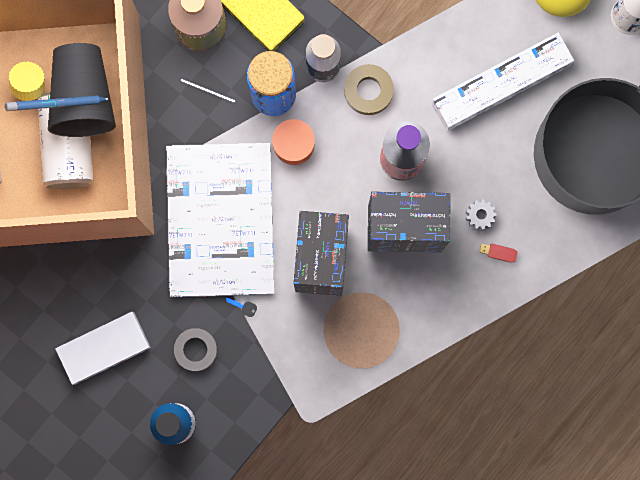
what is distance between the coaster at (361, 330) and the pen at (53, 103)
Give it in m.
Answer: About 0.50 metres
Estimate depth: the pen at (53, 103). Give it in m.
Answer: About 2.12 metres
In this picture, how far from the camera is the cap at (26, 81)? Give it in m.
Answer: About 2.22 metres
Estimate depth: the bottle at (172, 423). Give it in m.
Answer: About 2.13 metres
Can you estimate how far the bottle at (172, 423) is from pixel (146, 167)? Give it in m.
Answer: About 0.35 metres
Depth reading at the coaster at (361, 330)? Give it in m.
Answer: About 2.26 metres
